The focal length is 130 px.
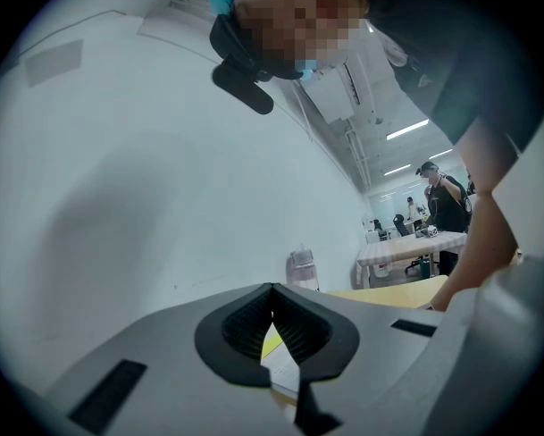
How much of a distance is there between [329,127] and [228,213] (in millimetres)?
3241

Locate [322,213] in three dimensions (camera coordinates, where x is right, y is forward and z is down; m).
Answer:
(0.372, 0.949, -0.029)

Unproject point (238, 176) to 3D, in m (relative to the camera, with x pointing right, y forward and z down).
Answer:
(-0.119, 0.452, -0.146)

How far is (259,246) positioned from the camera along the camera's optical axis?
440mm

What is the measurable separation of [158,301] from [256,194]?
432mm

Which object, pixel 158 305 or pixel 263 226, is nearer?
pixel 158 305

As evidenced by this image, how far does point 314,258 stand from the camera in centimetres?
68.5

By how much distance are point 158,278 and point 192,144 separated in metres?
0.38

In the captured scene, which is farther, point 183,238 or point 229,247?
point 229,247

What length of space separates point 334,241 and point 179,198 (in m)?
1.03

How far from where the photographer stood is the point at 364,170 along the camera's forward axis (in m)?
3.74

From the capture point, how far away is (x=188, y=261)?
0.27 m

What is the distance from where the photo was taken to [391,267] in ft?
6.29

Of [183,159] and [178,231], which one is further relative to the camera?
[183,159]

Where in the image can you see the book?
(284, 371)

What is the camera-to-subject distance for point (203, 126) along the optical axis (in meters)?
0.39

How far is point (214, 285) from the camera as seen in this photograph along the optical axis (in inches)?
11.78

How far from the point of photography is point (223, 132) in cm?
45.2
